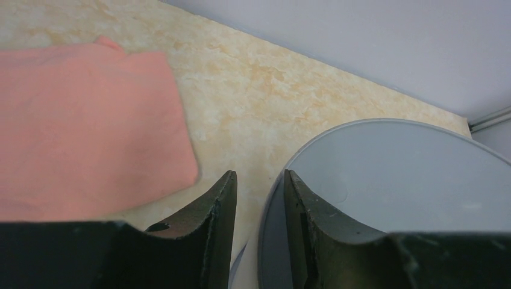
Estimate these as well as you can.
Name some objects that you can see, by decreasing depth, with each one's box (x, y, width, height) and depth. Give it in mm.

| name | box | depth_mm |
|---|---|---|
| pink cloth | [0, 37, 198, 184] | 340 |
| gray oval lid | [289, 119, 222, 113] | 173 |

